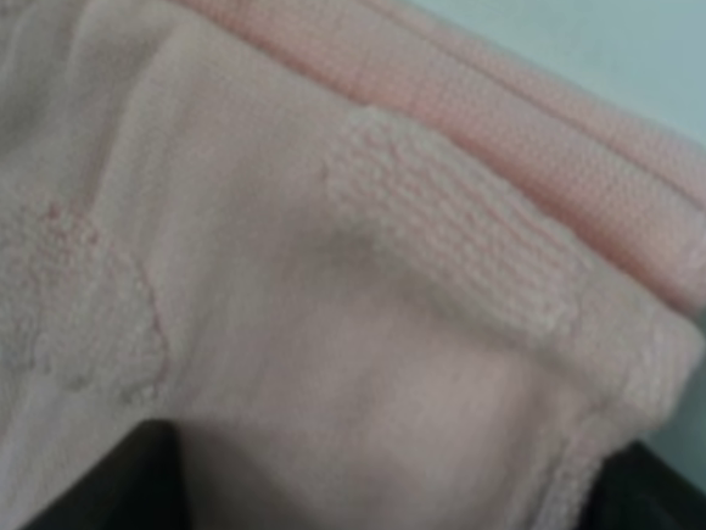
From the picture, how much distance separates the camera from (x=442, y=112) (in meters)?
0.11

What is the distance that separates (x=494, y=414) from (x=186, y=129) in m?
0.06

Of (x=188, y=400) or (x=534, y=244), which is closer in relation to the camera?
(x=534, y=244)

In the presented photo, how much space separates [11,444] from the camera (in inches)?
5.05

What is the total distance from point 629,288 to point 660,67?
3.2 cm

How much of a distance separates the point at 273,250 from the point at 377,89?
28 mm

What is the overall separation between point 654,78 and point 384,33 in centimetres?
3.9

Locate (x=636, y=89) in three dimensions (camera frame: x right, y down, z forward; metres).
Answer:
(0.040, -0.025, 0.106)

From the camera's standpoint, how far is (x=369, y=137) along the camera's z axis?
0.10 metres

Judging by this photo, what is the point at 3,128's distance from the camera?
0.387 ft

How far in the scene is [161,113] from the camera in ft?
0.36

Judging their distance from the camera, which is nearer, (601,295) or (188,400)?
(601,295)

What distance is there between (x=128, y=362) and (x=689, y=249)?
8.6cm

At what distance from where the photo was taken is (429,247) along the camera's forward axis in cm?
10.0

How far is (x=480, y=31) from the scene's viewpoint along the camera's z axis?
109 mm

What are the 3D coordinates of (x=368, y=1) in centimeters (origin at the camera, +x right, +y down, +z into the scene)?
(0.2, -3.9, 11.0)

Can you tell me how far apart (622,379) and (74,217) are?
85mm

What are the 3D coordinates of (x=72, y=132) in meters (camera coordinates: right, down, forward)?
(-0.043, -0.021, 0.115)

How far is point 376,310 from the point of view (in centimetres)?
10.7

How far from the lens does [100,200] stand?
0.12 meters
